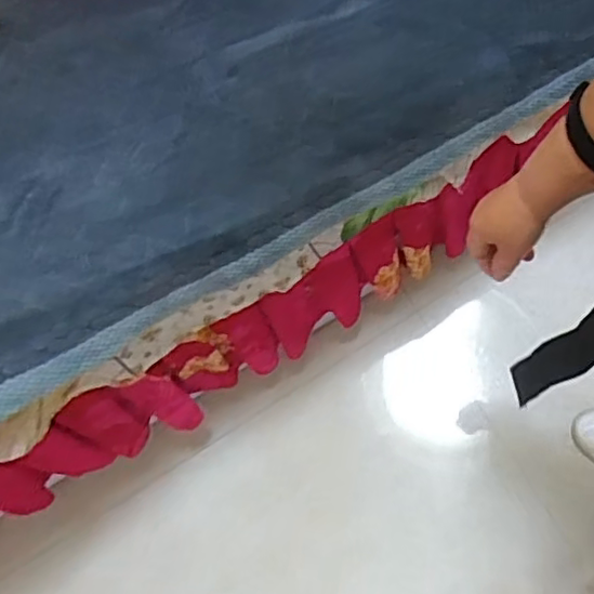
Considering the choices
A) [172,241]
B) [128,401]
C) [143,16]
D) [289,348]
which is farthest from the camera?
[289,348]

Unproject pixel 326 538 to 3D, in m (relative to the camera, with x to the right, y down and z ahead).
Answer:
(0.057, 0.365, 1.146)

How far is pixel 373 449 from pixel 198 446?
294 millimetres

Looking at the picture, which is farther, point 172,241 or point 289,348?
point 289,348

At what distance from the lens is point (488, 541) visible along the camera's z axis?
1076mm

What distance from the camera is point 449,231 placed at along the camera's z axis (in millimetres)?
1131

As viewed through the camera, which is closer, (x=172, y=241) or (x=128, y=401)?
(x=172, y=241)

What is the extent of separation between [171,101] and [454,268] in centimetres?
60.2

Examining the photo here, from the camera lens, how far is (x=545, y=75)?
0.831 meters

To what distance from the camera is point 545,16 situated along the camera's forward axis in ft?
2.691

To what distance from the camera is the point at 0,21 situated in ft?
3.115

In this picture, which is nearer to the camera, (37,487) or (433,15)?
(433,15)

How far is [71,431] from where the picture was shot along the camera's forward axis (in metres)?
1.023

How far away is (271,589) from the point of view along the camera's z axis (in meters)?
1.148

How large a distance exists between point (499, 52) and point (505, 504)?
2.301ft

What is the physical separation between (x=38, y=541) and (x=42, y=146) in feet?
2.165

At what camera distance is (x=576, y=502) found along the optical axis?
105.6cm

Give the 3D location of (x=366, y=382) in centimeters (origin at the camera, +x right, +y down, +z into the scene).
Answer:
(12.7, 14.1, 120.3)

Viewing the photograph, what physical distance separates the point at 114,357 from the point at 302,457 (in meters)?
0.409

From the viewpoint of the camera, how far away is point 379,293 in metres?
1.206

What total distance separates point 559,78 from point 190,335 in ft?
2.049

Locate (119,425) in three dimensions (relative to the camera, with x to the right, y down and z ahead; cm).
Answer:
(-24.1, 16.9, 106.1)

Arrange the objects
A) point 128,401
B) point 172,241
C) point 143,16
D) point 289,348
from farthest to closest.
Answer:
point 289,348 > point 128,401 > point 143,16 > point 172,241
